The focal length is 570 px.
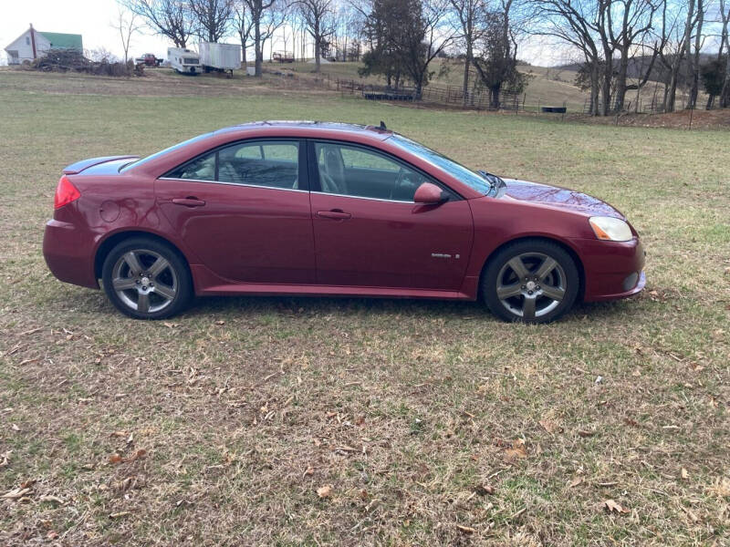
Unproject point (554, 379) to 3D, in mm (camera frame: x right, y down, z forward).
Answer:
(1198, 673, 3623)

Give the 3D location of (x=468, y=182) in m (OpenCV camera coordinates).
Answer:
(0.82, -0.72, 4.54)

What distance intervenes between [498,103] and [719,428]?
44.9 meters

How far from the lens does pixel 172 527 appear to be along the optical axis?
96.7 inches

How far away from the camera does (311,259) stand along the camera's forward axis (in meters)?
4.37

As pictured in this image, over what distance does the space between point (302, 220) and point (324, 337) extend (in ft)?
2.91

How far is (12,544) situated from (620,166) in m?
13.7

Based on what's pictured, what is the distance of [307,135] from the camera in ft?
14.4

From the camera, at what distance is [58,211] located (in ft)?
14.5

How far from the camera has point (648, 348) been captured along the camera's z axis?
4043mm

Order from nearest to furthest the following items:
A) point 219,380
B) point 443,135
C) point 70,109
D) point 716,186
1. point 219,380
2. point 716,186
3. point 443,135
4. point 70,109

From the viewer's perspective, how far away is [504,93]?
45.3 metres

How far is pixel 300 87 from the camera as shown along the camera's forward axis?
52.8 metres

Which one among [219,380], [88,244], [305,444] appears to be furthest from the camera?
[88,244]

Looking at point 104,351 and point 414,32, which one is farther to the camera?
point 414,32

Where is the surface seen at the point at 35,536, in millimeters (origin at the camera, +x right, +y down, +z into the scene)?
(-1377, 1099, 2391)

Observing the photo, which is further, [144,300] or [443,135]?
[443,135]

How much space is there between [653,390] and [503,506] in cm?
152

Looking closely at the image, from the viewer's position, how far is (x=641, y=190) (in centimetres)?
1003

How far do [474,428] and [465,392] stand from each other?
36 centimetres

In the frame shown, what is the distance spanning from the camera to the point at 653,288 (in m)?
5.20

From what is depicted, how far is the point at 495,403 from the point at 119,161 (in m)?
3.76

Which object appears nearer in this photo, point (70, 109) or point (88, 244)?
point (88, 244)
